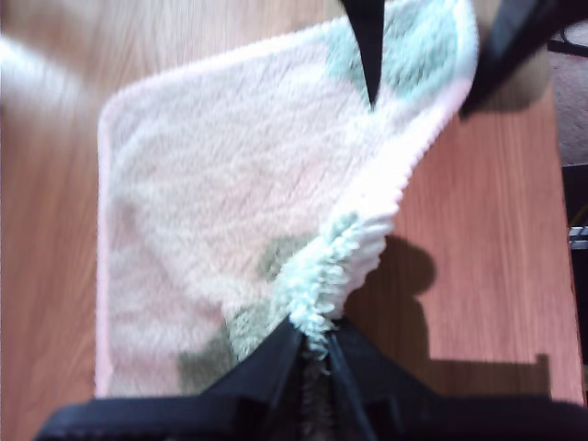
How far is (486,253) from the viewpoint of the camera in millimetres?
212

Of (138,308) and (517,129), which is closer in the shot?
(517,129)

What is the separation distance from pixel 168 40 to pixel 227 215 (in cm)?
16.0

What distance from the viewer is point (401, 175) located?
140 mm

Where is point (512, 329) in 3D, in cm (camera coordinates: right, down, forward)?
(10.1, 5.0, 20.0)

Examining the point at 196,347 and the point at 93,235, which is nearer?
the point at 196,347

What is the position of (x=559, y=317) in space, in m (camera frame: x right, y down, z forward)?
(0.121, 0.043, 0.195)

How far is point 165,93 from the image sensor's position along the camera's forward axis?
1.025ft

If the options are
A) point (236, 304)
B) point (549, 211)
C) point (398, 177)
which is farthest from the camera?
point (236, 304)

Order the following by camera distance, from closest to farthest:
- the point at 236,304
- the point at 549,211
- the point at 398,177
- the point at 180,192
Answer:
the point at 398,177 → the point at 549,211 → the point at 236,304 → the point at 180,192

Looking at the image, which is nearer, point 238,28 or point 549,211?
point 549,211

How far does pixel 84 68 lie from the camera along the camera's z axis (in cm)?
35.0

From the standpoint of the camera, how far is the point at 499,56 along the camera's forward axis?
0.192 m

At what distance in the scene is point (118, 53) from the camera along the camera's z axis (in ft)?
1.115

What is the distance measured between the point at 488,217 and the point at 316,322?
0.144m

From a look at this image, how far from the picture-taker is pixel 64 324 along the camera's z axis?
0.288m

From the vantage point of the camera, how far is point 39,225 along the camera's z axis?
321 millimetres

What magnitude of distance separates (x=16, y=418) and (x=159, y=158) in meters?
0.202

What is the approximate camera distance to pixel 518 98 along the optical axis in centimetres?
22.6

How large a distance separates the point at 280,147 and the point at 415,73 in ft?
0.301

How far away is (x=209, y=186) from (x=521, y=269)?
18.9 centimetres

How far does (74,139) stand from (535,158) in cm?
32.4

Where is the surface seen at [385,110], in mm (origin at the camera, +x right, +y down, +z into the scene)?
(50, -67, 244)
